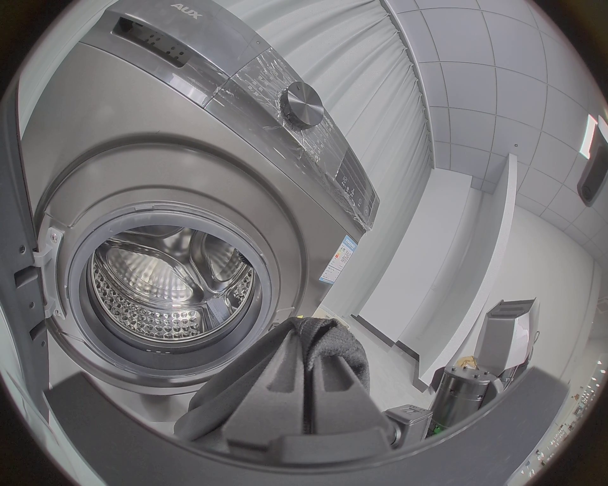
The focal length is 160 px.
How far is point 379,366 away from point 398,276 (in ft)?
4.21

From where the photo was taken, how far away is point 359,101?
2.718 ft

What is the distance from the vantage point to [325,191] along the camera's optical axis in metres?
0.25

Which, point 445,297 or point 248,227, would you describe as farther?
point 445,297

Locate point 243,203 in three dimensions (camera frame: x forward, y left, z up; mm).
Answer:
(196, 76, 48)

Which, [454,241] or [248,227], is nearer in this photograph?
[248,227]

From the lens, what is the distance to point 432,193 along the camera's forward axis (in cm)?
220.4

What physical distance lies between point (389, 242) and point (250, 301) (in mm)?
2035

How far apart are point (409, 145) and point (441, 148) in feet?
3.94

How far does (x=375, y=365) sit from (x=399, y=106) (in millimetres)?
2429

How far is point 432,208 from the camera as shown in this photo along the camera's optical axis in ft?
7.00

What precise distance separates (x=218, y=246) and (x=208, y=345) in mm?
294

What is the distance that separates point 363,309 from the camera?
2.25 m

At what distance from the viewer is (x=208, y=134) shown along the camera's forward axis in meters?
0.13

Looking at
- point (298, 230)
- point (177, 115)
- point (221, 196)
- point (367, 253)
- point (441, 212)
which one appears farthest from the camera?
point (441, 212)

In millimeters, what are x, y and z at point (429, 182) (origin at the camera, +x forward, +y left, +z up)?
(2290, -2153, 1031)

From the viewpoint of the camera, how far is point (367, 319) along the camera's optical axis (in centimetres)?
216.3

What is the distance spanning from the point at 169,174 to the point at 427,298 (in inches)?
108.80

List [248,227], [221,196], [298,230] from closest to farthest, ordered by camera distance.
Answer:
[221,196] → [248,227] → [298,230]

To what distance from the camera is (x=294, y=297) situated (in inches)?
12.73

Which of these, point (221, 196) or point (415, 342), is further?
point (415, 342)

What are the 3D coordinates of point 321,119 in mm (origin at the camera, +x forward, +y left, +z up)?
(180, -22, 158)

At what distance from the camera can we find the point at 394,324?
1.95 meters
